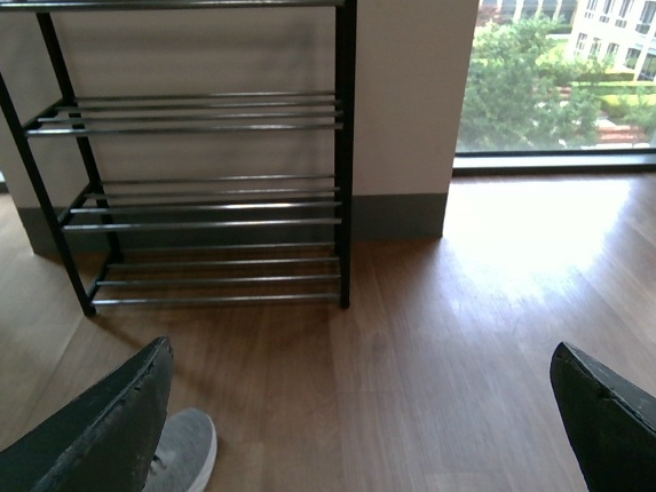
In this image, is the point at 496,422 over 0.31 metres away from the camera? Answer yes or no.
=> Yes
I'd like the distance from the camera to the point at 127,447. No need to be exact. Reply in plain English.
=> Seen from the camera, the point at 127,447 lies at a depth of 0.08 metres.
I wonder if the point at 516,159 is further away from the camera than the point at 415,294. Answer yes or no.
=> Yes
